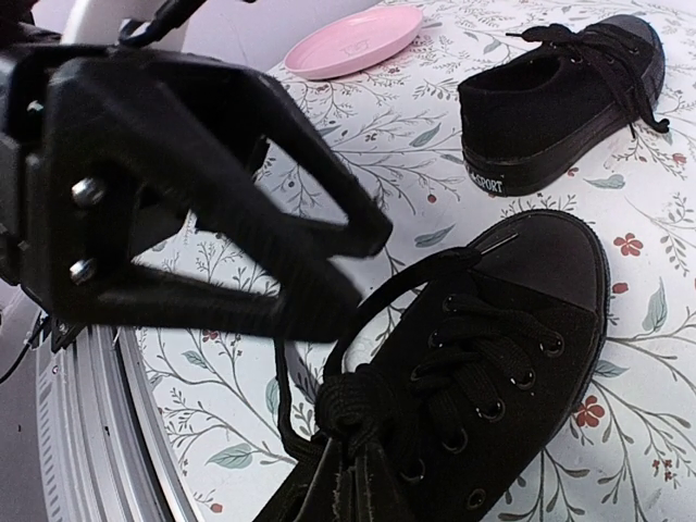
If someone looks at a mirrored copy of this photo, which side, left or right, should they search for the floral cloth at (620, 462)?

left

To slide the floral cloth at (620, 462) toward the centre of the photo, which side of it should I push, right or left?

right

